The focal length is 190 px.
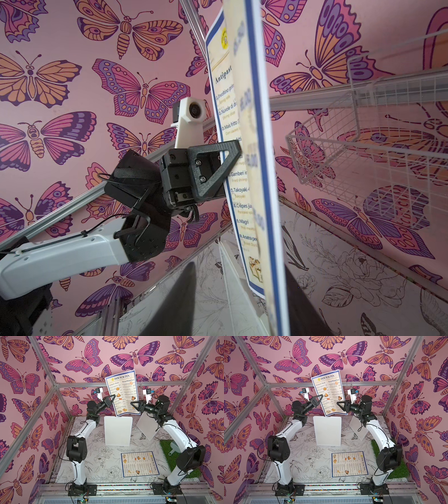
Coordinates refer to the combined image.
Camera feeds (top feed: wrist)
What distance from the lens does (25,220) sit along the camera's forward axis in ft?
2.035

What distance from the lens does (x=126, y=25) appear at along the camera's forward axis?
612mm

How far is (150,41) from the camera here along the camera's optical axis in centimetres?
64.3

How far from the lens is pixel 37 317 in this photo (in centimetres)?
36.8

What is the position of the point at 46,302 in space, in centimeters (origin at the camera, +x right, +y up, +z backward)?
(-33.5, -23.8, -38.2)

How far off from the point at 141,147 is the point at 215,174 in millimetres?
555

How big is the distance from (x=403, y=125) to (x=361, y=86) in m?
0.098

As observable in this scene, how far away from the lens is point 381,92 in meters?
0.258

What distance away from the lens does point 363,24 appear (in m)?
0.271

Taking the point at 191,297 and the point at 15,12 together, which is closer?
the point at 191,297

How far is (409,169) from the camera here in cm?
31.8

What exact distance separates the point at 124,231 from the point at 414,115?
47.5cm

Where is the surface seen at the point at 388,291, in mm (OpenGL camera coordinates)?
(358, -250, -394)

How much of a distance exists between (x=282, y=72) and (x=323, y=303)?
52.9 centimetres

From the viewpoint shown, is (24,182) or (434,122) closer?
(434,122)

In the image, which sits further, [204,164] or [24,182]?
[24,182]

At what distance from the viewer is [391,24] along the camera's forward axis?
9.65 inches
